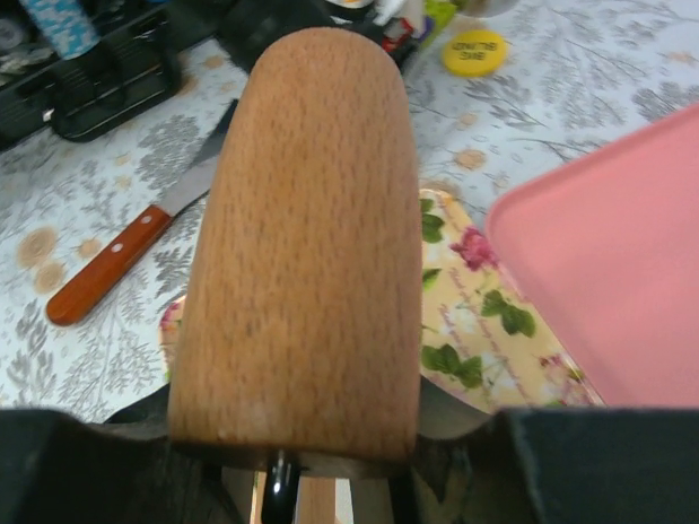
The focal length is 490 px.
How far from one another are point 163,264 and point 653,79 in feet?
1.235

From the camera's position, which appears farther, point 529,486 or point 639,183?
point 639,183

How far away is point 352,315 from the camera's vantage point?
0.209 ft

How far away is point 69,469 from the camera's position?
3.2 centimetres

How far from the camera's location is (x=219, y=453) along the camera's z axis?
6.2 centimetres

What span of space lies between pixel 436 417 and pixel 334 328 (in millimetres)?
24

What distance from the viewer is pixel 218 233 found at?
0.228 feet

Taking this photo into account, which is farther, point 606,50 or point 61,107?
point 61,107

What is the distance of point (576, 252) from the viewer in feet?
0.998

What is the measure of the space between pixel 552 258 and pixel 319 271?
272 millimetres

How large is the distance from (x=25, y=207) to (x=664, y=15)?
0.551 metres

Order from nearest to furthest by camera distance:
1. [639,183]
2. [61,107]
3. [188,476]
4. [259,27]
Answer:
[188,476] → [259,27] → [639,183] → [61,107]

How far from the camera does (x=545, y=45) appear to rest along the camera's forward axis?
1.303ft

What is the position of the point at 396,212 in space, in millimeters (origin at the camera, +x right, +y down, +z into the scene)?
(7, -7, 73)

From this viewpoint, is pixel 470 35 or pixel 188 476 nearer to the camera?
pixel 188 476

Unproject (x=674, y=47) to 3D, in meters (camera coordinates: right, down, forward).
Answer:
(0.233, -0.154, 0.372)

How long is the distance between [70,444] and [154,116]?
0.471 meters

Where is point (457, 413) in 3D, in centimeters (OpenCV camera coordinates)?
(1.6, 2.3, 7.5)

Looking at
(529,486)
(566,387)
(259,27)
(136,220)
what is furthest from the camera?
(136,220)

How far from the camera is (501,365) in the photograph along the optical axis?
10.94 inches

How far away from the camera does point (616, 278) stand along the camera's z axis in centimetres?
29.2

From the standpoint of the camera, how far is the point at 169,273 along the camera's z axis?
1.160 ft

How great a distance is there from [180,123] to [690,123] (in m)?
0.389
